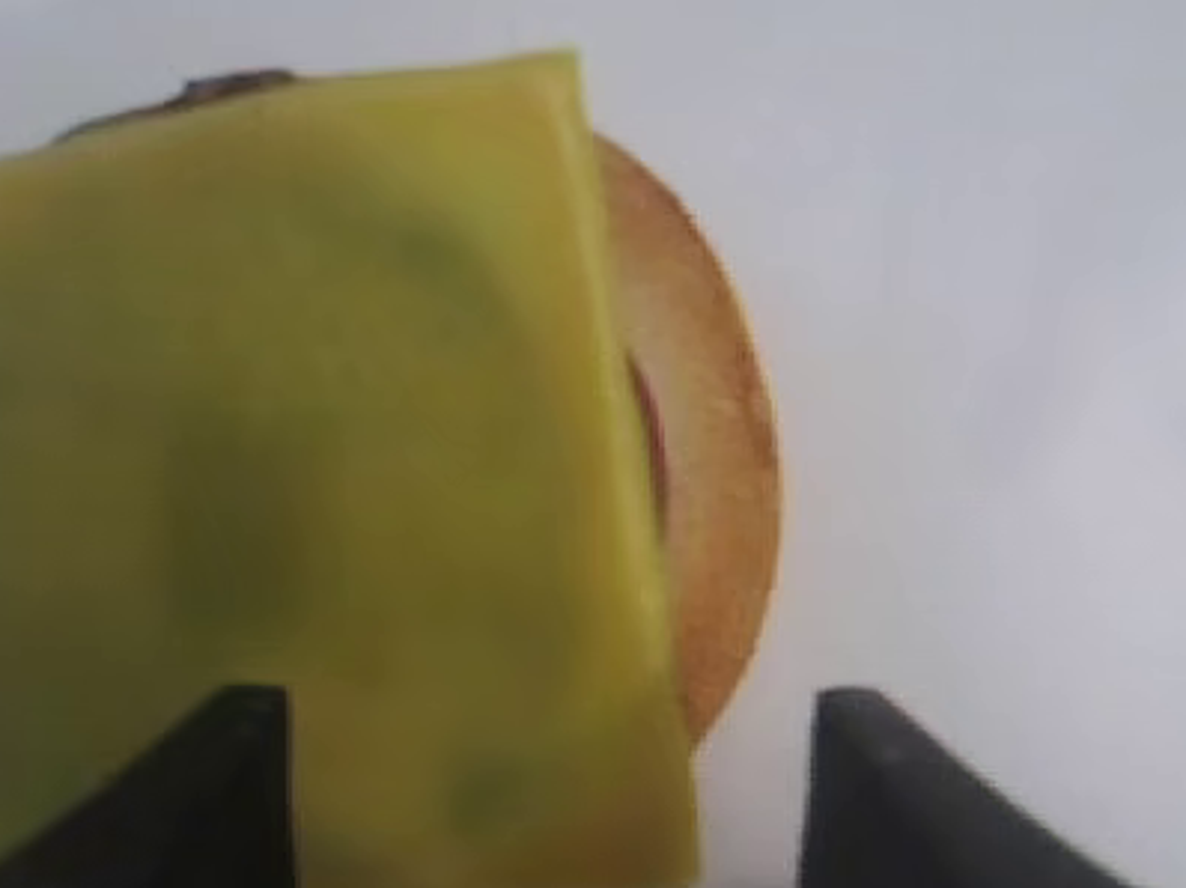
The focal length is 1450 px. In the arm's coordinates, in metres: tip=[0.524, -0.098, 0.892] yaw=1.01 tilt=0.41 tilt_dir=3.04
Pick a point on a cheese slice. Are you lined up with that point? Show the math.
Cheese slice: pixel (132, 421)
Where the gripper would land: (578, 760)
Error right in the image ~ -0.044 m
Error up in the image ~ 0.032 m
Image right, in the arm's axes = (cos(yaw), sin(yaw)) = (cos(1.01), sin(1.01)) = (0.532, 0.847)
Image up, in the arm's axes = (-sin(yaw), cos(yaw)) = (-0.847, 0.532)
Move = error right * image right + error up * image up = -0.044 * (0.532, 0.847) + 0.032 * (-0.847, 0.532) = (-0.051, -0.020) m
New position = tip + move = (0.524, -0.098) + (-0.051, -0.020) = (0.473, -0.118) m
Distance to move = sqrt((-0.051)**2 + (-0.020)**2) = 0.055 m
Lined up (within 0.02 m)? 0.055 >= 0.02, so no
